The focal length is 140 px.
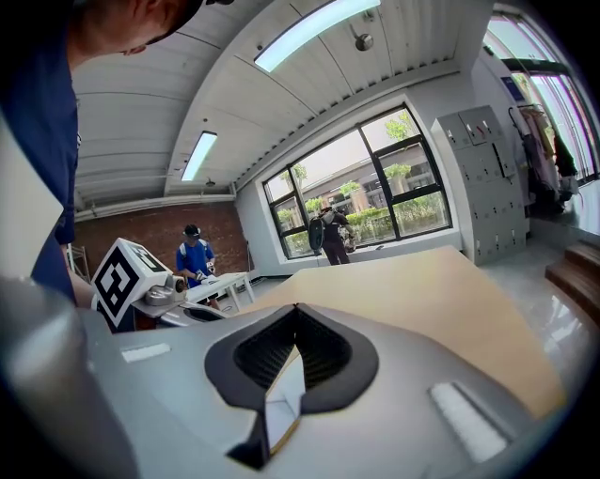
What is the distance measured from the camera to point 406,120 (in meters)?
1.432

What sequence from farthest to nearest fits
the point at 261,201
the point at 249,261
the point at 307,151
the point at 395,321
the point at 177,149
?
the point at 249,261
the point at 261,201
the point at 307,151
the point at 177,149
the point at 395,321

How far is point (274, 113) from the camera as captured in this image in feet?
5.124

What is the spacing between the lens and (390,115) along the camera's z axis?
1.535 metres

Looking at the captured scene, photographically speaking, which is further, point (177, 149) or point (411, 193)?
point (411, 193)

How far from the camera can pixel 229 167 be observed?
101.19 inches

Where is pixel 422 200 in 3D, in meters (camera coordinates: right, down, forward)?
(1.819, -0.565, 1.685)

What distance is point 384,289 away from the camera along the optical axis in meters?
0.444

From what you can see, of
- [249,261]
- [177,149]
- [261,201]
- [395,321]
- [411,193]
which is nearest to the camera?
[395,321]

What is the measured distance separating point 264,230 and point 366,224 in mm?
2154

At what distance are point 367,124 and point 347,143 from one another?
1.476ft

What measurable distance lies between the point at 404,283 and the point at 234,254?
360.7 cm

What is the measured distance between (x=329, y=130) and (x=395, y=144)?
1.033 metres

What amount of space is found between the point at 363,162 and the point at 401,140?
68.0cm

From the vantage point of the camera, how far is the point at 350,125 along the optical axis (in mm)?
1828

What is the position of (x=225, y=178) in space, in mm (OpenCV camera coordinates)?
(-1744, -1408, 2937)

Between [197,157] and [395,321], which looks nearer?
[395,321]

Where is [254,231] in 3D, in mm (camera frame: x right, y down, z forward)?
(-1133, -196, 3438)

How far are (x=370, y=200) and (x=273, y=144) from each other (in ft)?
6.563

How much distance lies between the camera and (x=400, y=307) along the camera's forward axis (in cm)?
32.8

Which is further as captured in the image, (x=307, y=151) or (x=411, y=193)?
(x=307, y=151)

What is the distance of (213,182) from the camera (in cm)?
225.7

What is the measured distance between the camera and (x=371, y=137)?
1809 millimetres
